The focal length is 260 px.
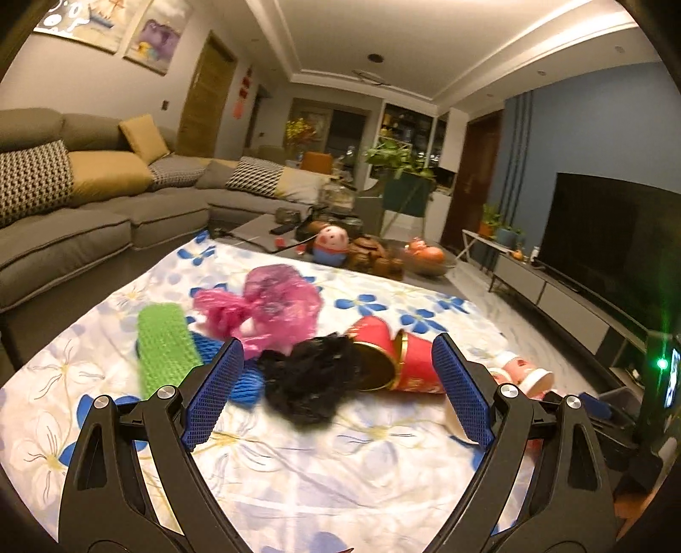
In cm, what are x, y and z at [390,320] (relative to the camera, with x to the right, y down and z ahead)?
(8.5, 8.3, 42.1)

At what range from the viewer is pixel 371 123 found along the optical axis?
4.393m

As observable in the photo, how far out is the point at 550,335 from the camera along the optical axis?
4.559ft

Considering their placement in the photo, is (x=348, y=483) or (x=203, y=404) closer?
(x=203, y=404)

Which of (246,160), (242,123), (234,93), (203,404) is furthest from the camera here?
(242,123)

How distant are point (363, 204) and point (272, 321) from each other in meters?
1.915

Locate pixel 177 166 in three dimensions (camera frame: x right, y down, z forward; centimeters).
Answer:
(-116.3, -75.2, 150.1)

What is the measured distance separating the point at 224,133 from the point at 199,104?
32.69 inches

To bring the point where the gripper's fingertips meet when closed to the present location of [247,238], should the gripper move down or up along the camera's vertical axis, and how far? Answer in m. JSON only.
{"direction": "up", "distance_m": 0.128}

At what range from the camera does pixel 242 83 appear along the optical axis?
291.3 centimetres

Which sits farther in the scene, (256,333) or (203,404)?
(256,333)

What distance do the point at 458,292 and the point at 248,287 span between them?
564mm

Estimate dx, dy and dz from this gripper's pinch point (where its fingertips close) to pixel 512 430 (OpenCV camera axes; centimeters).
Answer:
(4.9, 1.0, -8.0)

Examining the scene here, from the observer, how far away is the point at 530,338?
4.348ft

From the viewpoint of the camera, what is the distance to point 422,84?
10.999 feet

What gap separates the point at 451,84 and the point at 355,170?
248.5cm

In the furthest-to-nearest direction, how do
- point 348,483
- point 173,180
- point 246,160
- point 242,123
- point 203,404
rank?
1. point 242,123
2. point 246,160
3. point 173,180
4. point 348,483
5. point 203,404

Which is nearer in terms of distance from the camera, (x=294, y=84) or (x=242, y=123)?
(x=242, y=123)

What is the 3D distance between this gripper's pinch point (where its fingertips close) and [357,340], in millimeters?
129

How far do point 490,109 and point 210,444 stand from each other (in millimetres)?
4402

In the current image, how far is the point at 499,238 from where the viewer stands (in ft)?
7.123

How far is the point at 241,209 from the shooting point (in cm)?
133.3

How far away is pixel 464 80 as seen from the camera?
2648mm

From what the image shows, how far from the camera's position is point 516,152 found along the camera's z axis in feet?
7.508

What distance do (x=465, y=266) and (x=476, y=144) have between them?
7.091 ft

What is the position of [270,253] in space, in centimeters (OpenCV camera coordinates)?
(-16.2, -4.2, 60.7)

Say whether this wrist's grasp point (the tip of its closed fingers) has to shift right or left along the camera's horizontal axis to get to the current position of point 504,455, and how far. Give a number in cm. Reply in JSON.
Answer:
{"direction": "right", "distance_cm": 4.2}
